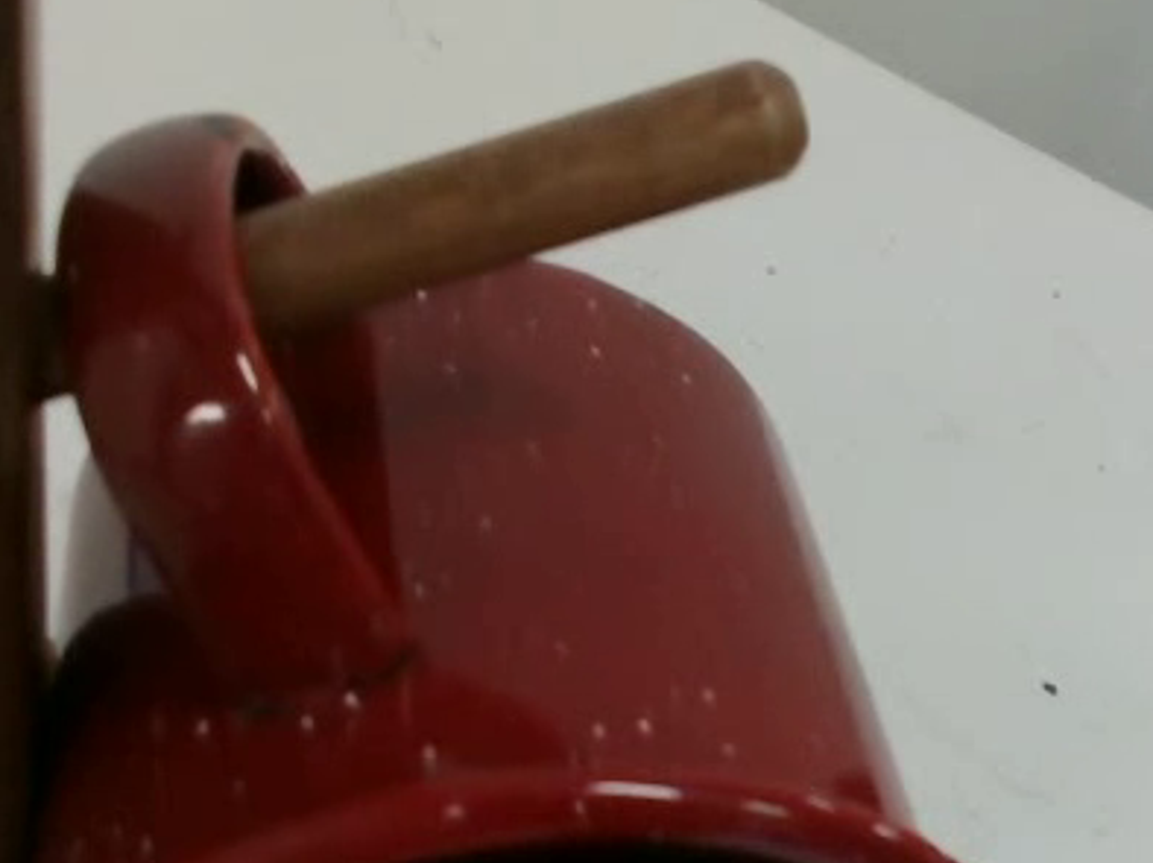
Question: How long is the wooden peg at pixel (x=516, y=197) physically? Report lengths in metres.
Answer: It's about 0.045 metres long.

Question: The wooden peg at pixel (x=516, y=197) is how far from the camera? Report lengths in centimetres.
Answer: 13.6 centimetres from the camera.

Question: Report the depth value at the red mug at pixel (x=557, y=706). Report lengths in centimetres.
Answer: Somewhere near 14.1 centimetres.

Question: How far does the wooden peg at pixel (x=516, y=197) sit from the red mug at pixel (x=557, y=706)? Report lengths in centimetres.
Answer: About 4.0 centimetres apart.

